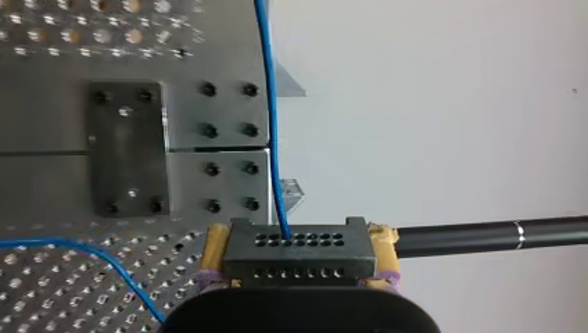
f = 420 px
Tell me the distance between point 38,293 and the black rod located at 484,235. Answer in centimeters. ~39.6 cm.
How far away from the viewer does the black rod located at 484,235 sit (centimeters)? ~41.2 cm.
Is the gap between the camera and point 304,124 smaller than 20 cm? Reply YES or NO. NO.
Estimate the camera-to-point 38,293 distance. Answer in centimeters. ~32.3 cm.
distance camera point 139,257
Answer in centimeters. ~32.9 cm.
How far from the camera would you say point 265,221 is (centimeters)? ~33.9 cm.
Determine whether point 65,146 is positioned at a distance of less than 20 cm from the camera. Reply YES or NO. NO.
